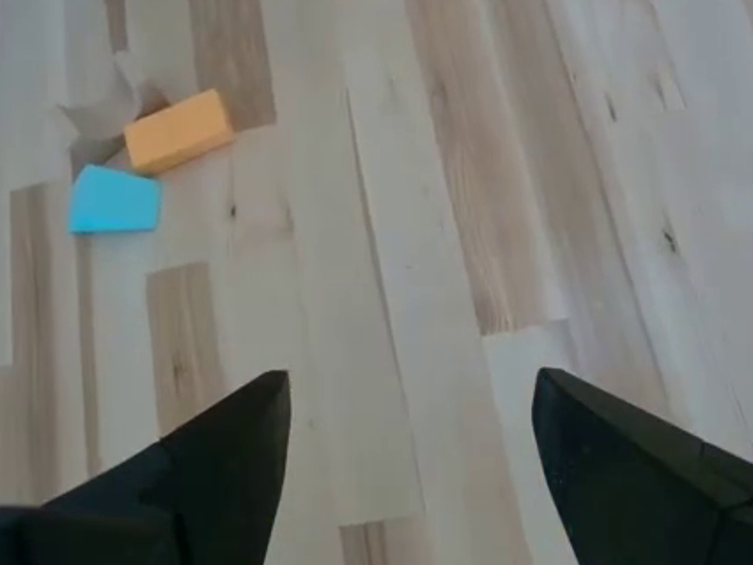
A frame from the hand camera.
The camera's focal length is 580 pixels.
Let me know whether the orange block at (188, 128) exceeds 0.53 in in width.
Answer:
yes
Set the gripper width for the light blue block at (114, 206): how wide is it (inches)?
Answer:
1.9 in
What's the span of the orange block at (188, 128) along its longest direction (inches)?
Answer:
2.5 in
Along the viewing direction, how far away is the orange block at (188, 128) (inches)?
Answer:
13.0 in
